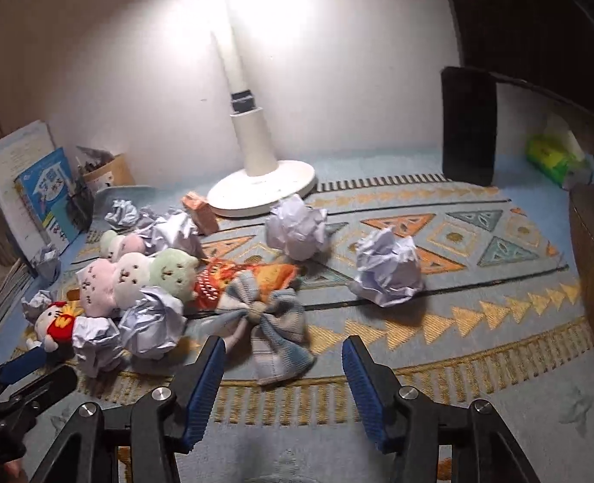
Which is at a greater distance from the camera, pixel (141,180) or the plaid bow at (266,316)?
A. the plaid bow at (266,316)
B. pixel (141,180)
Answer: B. pixel (141,180)
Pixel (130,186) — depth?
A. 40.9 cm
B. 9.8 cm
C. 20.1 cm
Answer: A. 40.9 cm
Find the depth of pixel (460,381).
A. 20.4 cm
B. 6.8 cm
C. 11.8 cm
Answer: C. 11.8 cm
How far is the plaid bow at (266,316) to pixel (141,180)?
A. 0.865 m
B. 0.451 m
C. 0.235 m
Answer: B. 0.451 m
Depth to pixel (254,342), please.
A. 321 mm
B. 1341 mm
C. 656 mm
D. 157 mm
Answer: D. 157 mm
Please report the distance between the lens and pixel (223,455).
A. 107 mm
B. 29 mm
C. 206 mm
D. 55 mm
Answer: A. 107 mm
